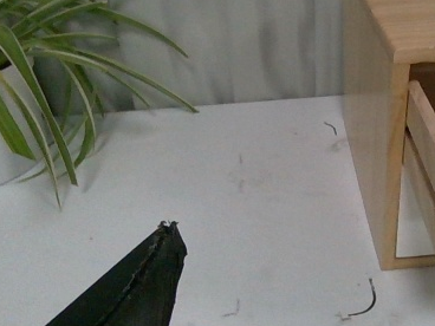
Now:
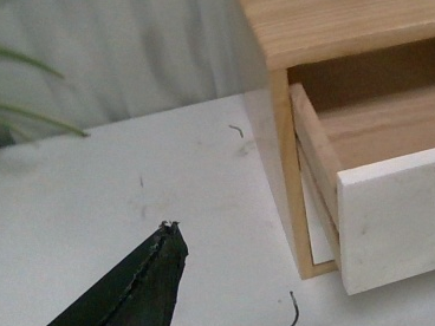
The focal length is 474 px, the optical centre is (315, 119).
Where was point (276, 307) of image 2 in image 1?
[355, 289]
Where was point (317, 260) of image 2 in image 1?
[400, 254]
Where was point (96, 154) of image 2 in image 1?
[202, 129]
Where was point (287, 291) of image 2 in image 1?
[367, 277]
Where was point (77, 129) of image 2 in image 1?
[189, 105]
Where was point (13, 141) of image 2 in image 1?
[133, 107]
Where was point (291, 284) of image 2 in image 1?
[370, 272]
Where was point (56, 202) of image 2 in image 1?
[165, 164]
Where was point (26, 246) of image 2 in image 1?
[138, 196]
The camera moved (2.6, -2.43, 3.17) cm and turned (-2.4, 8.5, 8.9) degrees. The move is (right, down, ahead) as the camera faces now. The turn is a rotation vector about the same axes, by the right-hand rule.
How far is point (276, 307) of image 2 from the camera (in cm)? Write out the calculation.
Match in image 1: (355, 289)
Lens distortion: small
With the camera's turn undone = (355, 289) rotated by (2.4, -8.5, -8.9) degrees = (309, 263)
Shift in y = 263 - 307 = -44 px
Pixels from centre = 263 - 119 = 144 px
Depth = (focal length · move down - pixels from centre · move ahead) / shift = (474 · (-2.43) - 144 · 3.17) / (-44) = (-1151.82 - 456.48) / (-44) = -1608.3 / (-44) = 36.6 cm
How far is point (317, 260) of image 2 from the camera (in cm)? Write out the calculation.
Match in image 1: (400, 254)
Lens distortion: small
With the camera's turn undone = (400, 254) rotated by (2.4, -8.5, -8.9) degrees = (346, 222)
Shift in y = 222 - 260 = -38 px
Pixels from centre = 222 - 119 = 103 px
Depth = (focal length · move down - pixels from centre · move ahead) / shift = (474 · (-2.43) - 103 · 3.17) / (-38) = (-1151.82 - 326.51) / (-38) = -1478.33 / (-38) = 38.9 cm
